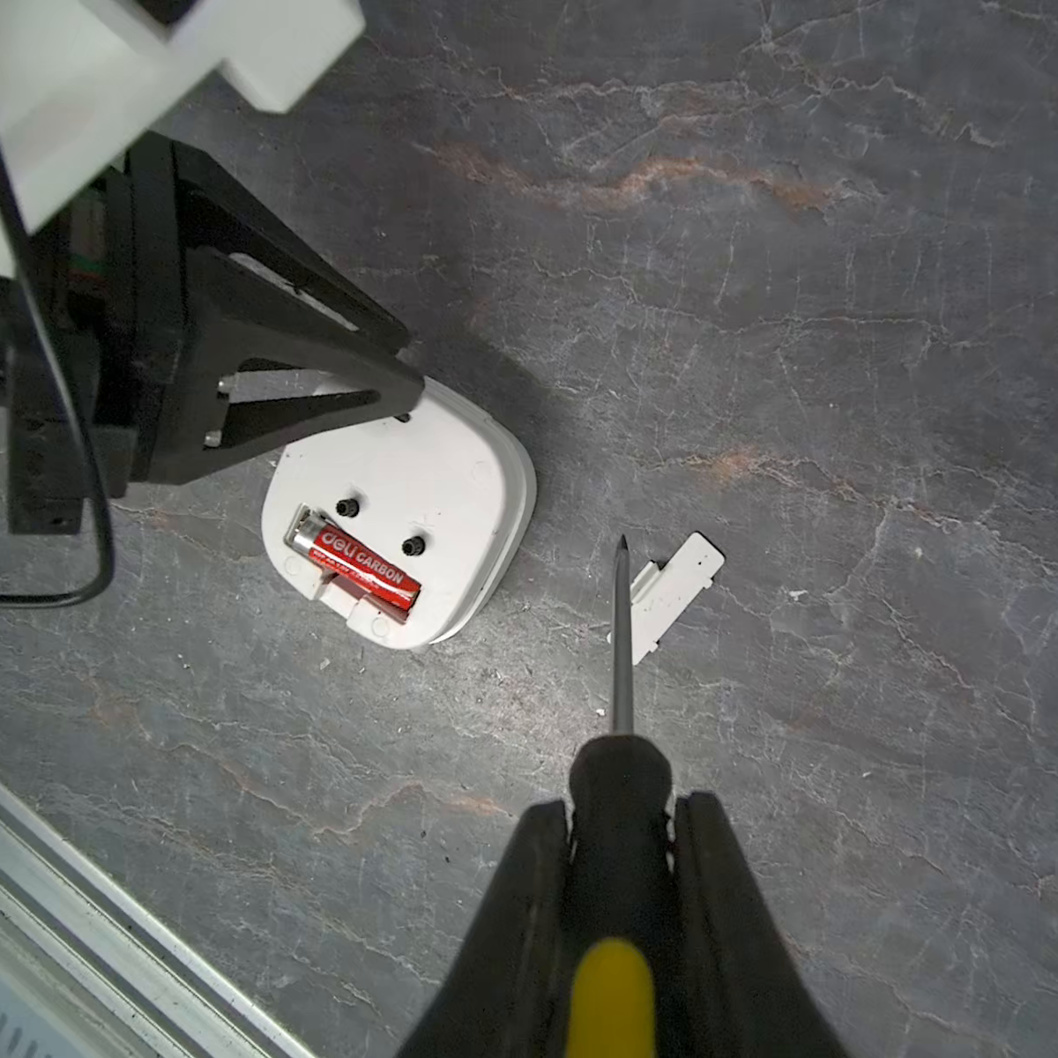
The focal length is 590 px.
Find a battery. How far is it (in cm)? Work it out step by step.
Location: (376, 582)
Edges: (293, 522), (411, 606)
Apparent size = sqrt((411 - 293)^2 + (606 - 522)^2) = 145 px
Actual size: about 5.4 cm
Depth = focal length * actual size / apparent size = 590 * 5.4 / 145 = 22.0 cm
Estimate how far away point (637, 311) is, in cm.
24.1
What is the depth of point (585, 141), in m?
0.240
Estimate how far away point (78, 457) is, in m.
0.131
